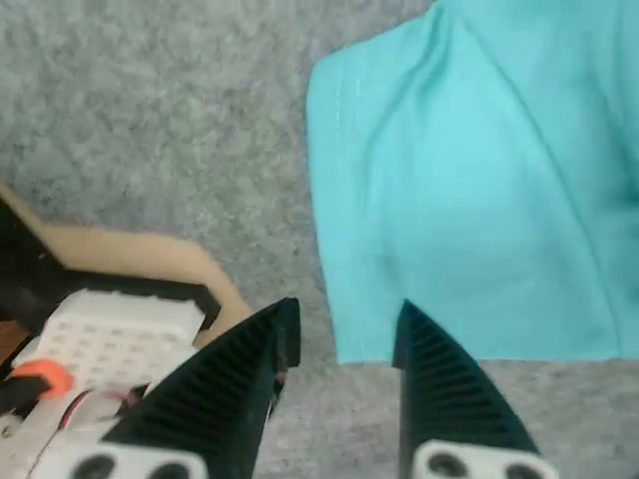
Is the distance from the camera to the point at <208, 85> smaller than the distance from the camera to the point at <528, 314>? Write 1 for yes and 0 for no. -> 1
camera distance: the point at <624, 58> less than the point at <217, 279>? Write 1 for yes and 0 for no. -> 1
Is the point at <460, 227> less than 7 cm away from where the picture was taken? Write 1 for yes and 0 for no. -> 0
